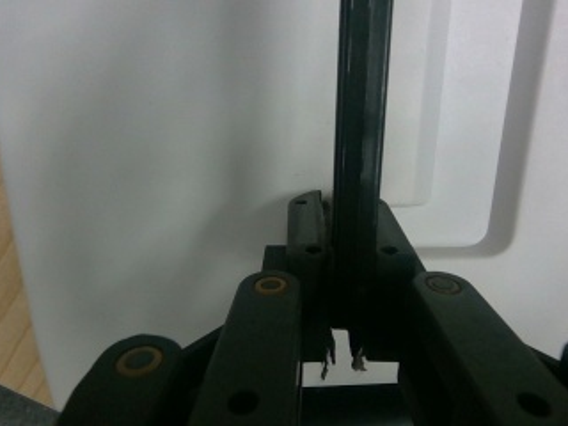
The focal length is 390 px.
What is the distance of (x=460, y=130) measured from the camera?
109mm

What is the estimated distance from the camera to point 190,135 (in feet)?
0.343

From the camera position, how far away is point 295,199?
108 millimetres

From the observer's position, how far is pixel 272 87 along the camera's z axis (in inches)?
4.02

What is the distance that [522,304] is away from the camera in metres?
0.122

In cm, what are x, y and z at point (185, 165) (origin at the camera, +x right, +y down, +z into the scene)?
(-2.7, -1.3, 10.7)

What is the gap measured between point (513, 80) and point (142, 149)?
105 mm

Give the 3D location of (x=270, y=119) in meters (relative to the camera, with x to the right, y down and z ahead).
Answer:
(-0.004, -0.025, 0.104)

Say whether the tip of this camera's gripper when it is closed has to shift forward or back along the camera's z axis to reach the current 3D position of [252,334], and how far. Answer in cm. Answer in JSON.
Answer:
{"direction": "back", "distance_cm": 5.3}

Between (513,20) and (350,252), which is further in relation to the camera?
(513,20)

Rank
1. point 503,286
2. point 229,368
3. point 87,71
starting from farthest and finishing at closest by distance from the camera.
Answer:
point 503,286
point 87,71
point 229,368

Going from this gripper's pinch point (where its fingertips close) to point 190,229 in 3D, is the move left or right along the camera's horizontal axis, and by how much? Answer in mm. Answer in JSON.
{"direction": "left", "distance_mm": 40}

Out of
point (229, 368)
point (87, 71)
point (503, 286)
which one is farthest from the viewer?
point (503, 286)

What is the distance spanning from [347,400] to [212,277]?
53 mm

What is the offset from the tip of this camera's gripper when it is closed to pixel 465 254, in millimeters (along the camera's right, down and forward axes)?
(43, 6, 5)

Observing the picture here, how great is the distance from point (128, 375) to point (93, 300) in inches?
2.73

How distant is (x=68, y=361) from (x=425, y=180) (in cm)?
12.2

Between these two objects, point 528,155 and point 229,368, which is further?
point 528,155

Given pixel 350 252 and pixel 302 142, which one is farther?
pixel 302 142

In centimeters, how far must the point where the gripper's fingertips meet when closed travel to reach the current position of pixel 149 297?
5.7

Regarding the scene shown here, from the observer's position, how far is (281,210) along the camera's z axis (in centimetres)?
11.1

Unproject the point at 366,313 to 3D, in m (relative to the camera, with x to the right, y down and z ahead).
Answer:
(0.017, 0.020, 0.077)

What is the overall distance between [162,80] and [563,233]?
0.410 ft

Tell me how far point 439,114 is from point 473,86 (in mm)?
12

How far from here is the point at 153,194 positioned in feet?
0.355

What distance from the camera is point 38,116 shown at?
10.1 centimetres

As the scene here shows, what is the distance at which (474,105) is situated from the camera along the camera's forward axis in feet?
0.352
